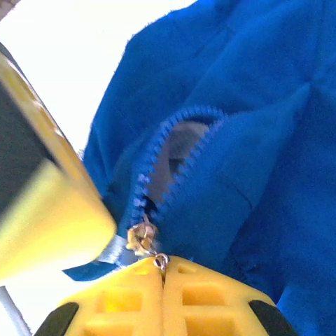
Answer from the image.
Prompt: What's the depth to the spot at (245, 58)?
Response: Around 0.163 m.

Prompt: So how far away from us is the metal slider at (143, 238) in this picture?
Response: Approximately 0.086 m.

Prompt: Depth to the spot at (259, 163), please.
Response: Estimated at 0.110 m.

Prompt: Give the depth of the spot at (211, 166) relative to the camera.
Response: Maybe 0.101 m.

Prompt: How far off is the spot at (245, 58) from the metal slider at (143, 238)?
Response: Straight line: 0.128 m.

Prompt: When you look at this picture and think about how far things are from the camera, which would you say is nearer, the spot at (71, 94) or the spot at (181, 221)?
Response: The spot at (181, 221) is closer to the camera.

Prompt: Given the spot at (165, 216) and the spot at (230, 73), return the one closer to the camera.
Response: Pretty sure it's the spot at (165, 216).

